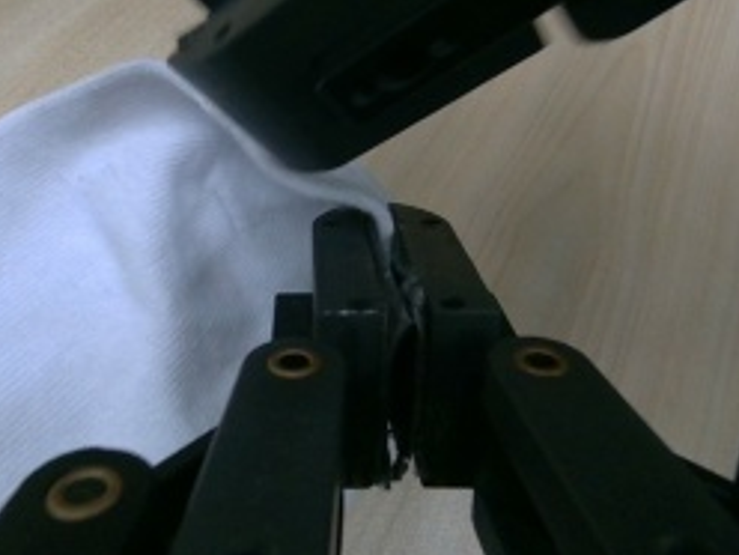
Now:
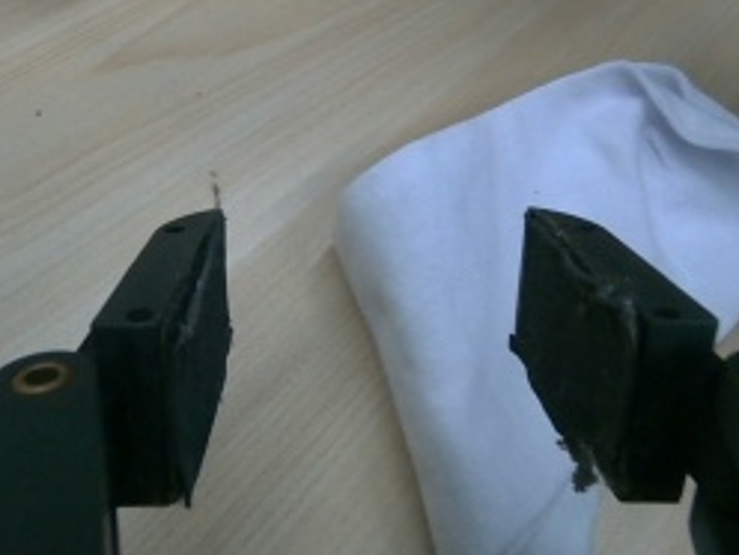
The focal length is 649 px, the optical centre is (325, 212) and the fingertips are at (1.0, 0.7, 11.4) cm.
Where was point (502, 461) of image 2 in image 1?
out of view
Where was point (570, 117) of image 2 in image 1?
[59, 172]
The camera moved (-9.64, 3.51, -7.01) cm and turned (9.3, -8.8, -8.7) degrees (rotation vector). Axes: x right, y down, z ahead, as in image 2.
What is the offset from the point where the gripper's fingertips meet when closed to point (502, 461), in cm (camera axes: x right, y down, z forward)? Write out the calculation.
Same point in image 1: out of view, so can't triangulate
Depth by eye: about 13.4 cm
Right of the camera = (x - centre x) * depth / focal length = (502 - 325) * 13.4 / 649 = 3.7 cm
Down from the camera = (y - centre y) * depth / focal length = (461 - 212) * 13.4 / 649 = 5.1 cm
From the fingertips = (right, down, depth) - fingertips = (3.7, 5.1, 13.4) - (1.0, 0.7, 11.4) = (2.7, 4.4, 2.0) cm
Is that point where the fingertips would close? no
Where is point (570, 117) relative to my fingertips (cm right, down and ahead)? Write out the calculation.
Same point in image 1: (59, 172)
Lens distortion: small
Corrected for the turn = (59, 172) rotated by (-9.3, 8.8, 8.7) degrees = (170, 246)
Parallax in x = 170 - 570 = -400 px
Pixels from centre = 170 - 325 = -155 px
Depth = (focal length * move right - pixels from centre * move ahead) / parallax = (649 * (-9.64) - (-155) * (-7.01)) / (-400) = (-6256.36 - 1086.55) / (-400) = -7342.91 / (-400) = 18.4 cm
Right of the camera = (x - centre x) * depth / focal length = (570 - 325) * 18.4 / 649 = 6.9 cm
Down from the camera = (y - centre y) * depth / focal length = (117 - 212) * 18.4 / 649 = -2.7 cm
From the fingertips = (right, down, depth) - fingertips = (6.9, -2.7, 18.4) - (1.0, 0.7, 11.4) = (5.9, -3.4, 7.0) cm
Is that point where the fingertips would close? no
